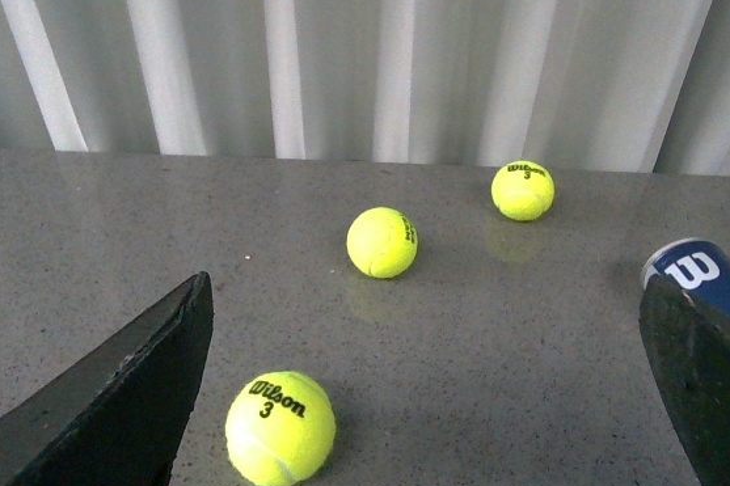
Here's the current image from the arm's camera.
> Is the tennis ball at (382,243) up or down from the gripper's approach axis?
down
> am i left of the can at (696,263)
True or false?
true
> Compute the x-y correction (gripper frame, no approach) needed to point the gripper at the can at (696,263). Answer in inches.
right 9.6 in, then down 7.3 in
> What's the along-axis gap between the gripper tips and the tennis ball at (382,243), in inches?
approx. 12.1 in
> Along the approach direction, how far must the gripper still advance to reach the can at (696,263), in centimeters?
approx. 24.2 cm
